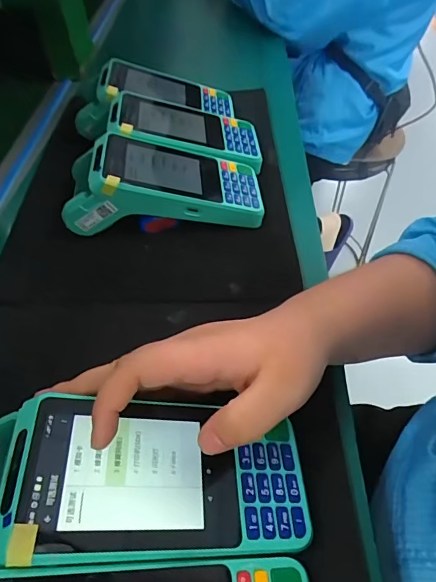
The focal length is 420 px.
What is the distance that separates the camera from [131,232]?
37.2 cm

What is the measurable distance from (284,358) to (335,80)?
2.701ft

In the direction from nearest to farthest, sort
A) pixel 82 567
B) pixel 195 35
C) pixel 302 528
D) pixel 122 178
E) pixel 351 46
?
pixel 82 567 < pixel 302 528 < pixel 122 178 < pixel 351 46 < pixel 195 35

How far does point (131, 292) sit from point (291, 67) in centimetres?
76.9

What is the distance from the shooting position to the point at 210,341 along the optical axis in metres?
0.211

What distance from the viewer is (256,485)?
0.705ft

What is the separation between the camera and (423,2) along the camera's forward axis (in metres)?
0.797

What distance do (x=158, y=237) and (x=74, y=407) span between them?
187 mm

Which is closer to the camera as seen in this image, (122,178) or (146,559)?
(146,559)

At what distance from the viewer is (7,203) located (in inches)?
15.35

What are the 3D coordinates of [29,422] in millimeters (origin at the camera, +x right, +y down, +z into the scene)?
(-91, 63, 203)

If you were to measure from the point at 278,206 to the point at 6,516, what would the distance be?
12.80 inches

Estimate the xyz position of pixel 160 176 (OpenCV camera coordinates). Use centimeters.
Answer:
(-4.9, -9.8, 35.8)

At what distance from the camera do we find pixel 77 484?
19.2 centimetres

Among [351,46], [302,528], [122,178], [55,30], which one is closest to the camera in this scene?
[302,528]

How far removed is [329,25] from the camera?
2.467 feet

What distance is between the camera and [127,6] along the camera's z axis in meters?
1.165

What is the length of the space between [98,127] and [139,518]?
39.8cm

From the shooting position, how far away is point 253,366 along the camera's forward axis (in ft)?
0.671

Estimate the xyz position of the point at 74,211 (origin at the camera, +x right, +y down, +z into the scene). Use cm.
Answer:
(-11.9, -6.5, 34.6)

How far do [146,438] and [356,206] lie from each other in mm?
1330

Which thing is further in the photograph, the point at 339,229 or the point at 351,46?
the point at 339,229

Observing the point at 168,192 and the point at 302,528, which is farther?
the point at 168,192
